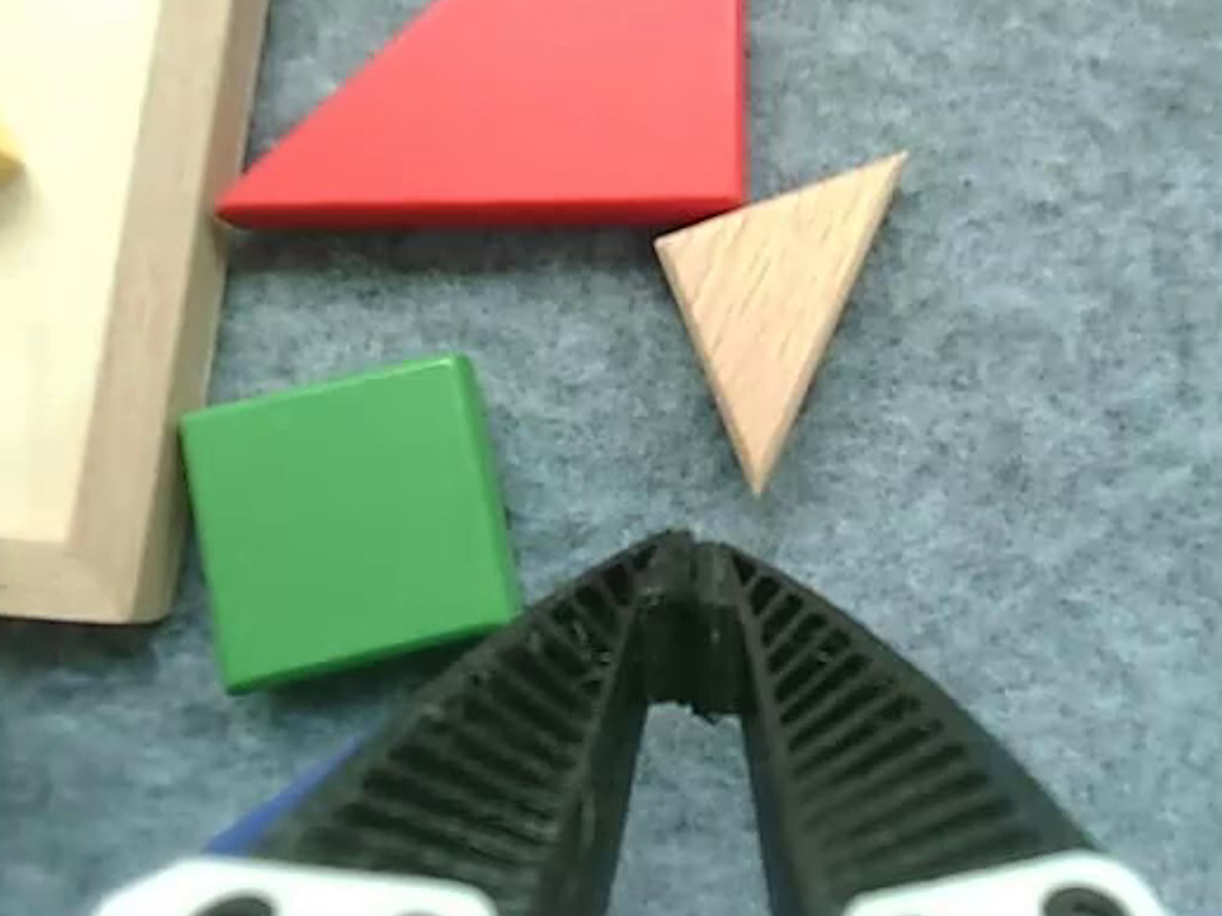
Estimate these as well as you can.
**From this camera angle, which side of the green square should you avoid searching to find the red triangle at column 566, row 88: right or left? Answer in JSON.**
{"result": "left"}

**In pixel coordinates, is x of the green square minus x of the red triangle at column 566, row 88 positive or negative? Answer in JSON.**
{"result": "negative"}

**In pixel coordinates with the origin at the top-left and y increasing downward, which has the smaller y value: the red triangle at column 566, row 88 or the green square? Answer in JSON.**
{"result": "the red triangle"}

